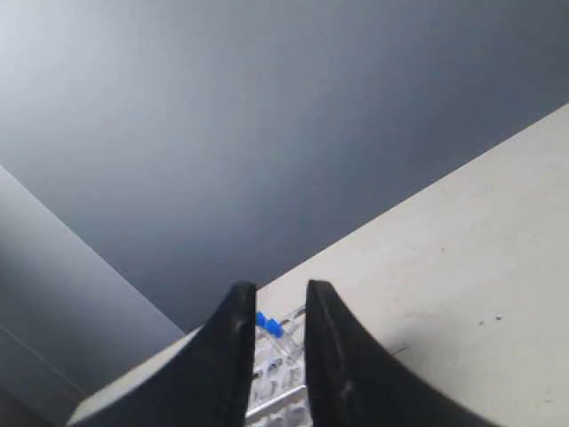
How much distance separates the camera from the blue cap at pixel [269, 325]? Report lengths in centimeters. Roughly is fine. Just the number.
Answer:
43
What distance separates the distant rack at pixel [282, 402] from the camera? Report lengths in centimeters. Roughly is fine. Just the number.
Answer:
36
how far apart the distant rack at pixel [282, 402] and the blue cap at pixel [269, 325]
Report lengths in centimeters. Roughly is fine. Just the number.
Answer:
8
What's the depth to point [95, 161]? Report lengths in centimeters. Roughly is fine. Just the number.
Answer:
106
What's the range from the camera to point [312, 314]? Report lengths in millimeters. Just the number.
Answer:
102
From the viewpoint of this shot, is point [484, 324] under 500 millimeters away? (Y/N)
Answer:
Y
